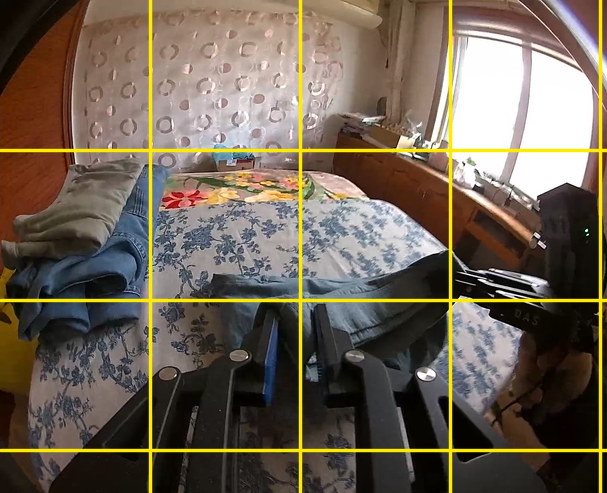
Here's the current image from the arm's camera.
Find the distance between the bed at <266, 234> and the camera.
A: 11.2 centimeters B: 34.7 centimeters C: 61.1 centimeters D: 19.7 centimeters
B
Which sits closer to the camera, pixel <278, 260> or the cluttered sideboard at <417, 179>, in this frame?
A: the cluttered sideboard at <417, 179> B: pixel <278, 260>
B
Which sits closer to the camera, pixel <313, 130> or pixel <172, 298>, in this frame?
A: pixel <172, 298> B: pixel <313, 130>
A
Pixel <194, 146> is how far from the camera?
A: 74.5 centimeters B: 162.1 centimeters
B
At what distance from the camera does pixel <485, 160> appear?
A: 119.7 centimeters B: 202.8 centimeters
A
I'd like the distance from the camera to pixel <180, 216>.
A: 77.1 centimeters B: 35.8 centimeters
B
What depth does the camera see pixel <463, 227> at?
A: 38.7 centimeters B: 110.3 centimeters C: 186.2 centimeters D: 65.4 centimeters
B
